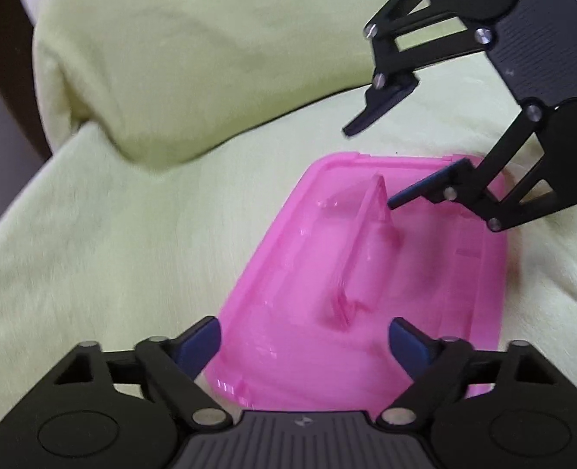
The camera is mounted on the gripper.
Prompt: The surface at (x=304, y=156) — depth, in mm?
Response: It's about 370 mm away.

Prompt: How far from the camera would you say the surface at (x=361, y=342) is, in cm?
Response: Roughly 17.8 cm from the viewpoint.

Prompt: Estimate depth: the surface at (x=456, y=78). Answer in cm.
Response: The depth is 39.0 cm.

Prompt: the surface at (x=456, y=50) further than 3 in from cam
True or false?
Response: True.

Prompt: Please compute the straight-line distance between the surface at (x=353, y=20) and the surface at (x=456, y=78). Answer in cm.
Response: approx 18.1 cm

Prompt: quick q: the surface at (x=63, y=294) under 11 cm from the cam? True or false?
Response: False.

